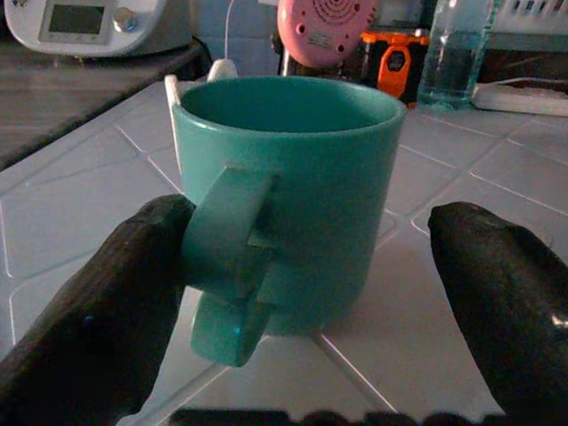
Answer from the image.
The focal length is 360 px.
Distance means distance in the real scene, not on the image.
Quick check: how far is pixel (x=61, y=36) from pixel (x=449, y=103)?
61.8 centimetres
Where along the depth axis is pixel (x=520, y=90), counting from the camera?
47.8 centimetres
Could you estimate how far pixel (x=289, y=149) is from the camera?
8.9 centimetres
What distance is pixel (x=61, y=36) from the camera at?
60.2 centimetres
Is pixel (x=526, y=114) or pixel (x=79, y=242) the nearer one?
pixel (x=79, y=242)
